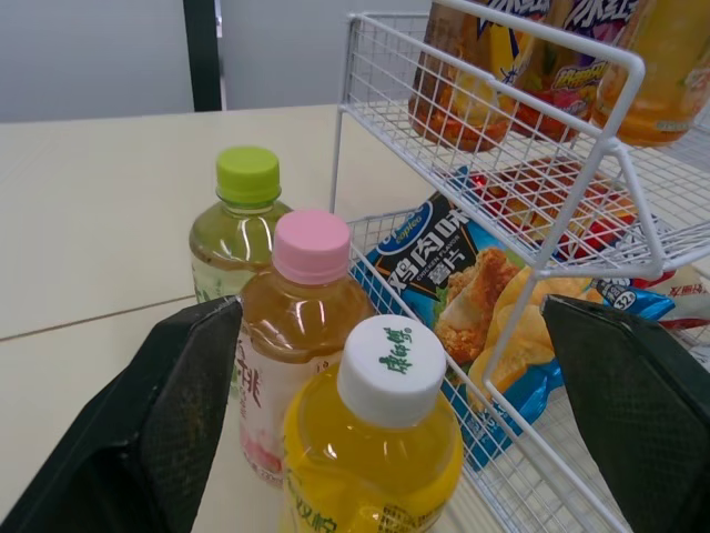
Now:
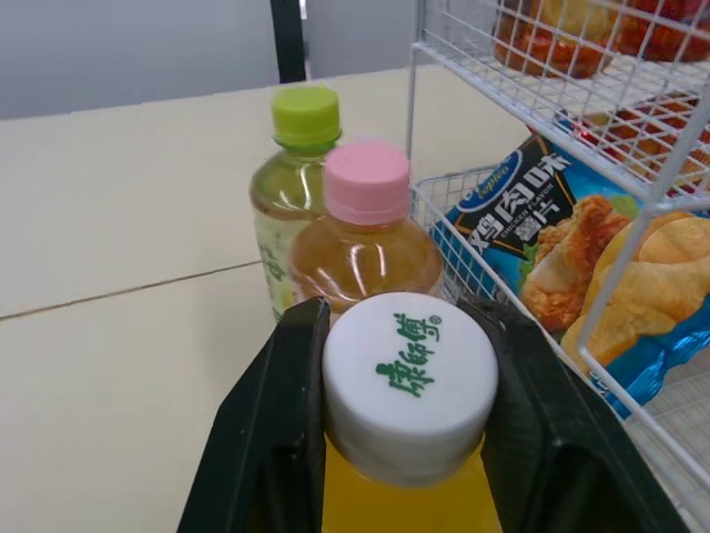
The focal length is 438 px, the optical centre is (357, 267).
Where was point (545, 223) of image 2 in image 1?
[453, 269]
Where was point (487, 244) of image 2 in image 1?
[405, 286]
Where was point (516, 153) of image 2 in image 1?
[427, 205]
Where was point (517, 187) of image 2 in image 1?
[429, 235]
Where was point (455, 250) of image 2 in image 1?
[375, 289]
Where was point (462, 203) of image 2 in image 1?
[381, 246]
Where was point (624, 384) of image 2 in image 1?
[517, 407]
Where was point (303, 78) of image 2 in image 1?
[219, 103]
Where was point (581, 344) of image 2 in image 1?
[485, 374]
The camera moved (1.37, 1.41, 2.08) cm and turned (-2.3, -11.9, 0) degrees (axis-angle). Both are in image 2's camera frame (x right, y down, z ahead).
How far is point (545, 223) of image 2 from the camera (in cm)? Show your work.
Same point in image 1: (453, 269)
Lens distortion: small
With the camera's turn undone = (453, 269) rotated by (2.3, 11.9, 0) degrees = (555, 251)
Disparity in y = 251 - 223 = 28 px
Pixels from centre = 251 - 267 = -16 px
Depth = (focal length · move down - pixels from centre · move ahead) / disparity = (438 · 1.41 - (-16) · 2.08) / 28 = (617.58 - (-33.28)) / 28 = 650.86 / 28 = 23.2 cm
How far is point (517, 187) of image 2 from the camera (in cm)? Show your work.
Same point in image 1: (429, 235)
Lens distortion: small
With the camera's turn undone = (429, 235) rotated by (2.3, 11.9, 0) degrees = (528, 215)
Disparity in y = 215 - 187 = 28 px
Pixels from centre = 215 - 267 = -52 px
Depth = (focal length · move down - pixels from centre · move ahead) / disparity = (438 · 1.41 - (-52) · 2.08) / 28 = (617.58 - (-108.16)) / 28 = 725.74 / 28 = 25.9 cm
